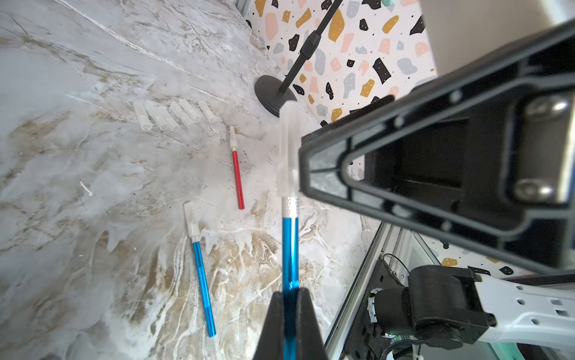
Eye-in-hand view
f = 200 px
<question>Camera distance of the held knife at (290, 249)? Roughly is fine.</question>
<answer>roughly 4in</answer>
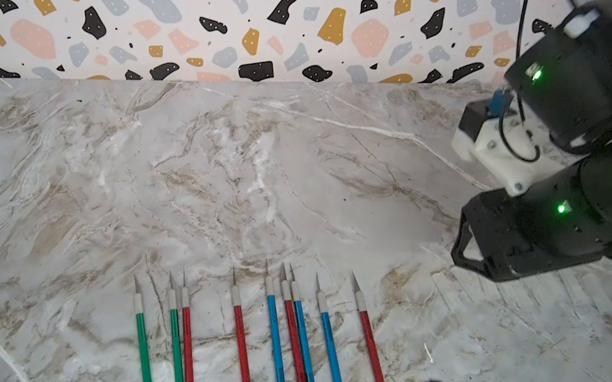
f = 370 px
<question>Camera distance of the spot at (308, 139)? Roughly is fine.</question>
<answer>roughly 21in</answer>
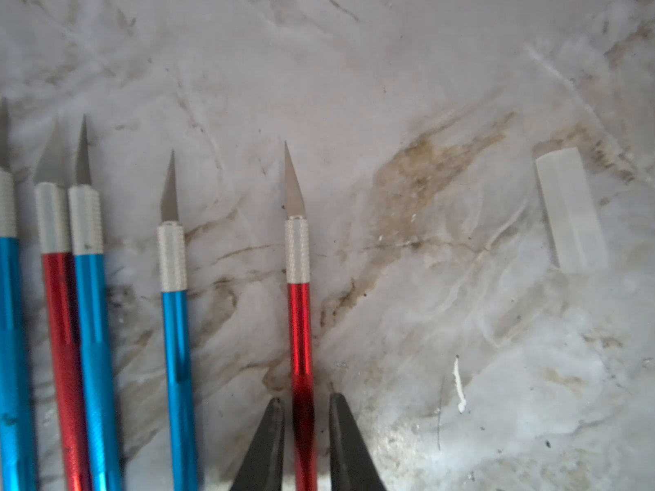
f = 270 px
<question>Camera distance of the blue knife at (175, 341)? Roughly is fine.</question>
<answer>roughly 3in</answer>
